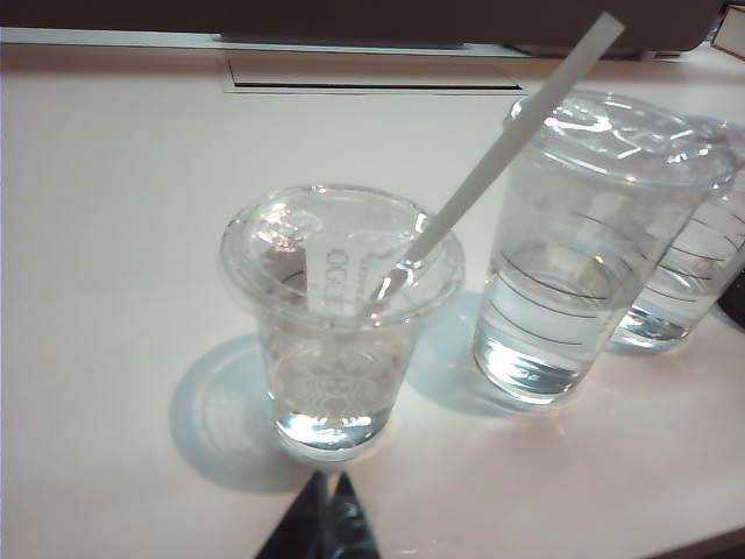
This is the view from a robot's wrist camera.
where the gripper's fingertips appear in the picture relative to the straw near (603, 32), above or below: below
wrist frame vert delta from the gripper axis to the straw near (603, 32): 68 mm up
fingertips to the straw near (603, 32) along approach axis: 107 mm
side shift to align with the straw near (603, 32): 73 mm to the right
